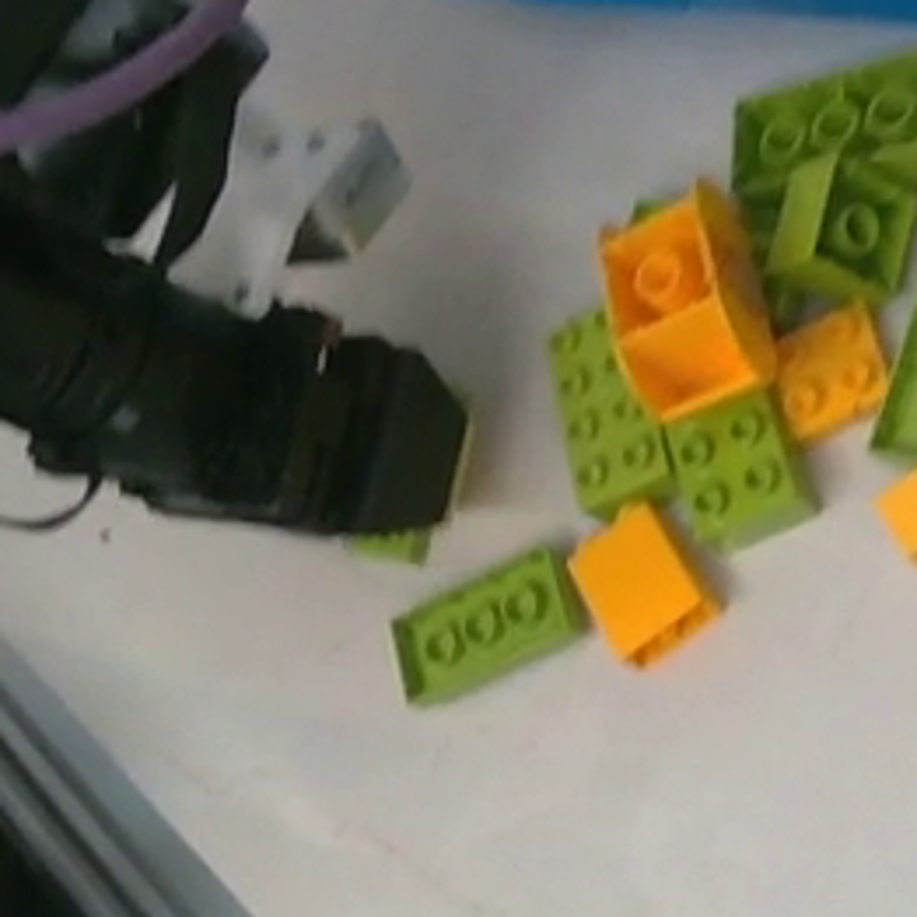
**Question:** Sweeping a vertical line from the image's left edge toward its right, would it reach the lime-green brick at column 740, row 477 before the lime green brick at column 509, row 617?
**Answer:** no

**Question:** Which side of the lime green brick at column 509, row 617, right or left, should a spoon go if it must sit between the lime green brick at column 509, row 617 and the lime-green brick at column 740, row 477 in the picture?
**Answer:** right

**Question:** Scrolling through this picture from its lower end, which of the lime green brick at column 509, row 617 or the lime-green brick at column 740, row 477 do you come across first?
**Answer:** the lime green brick

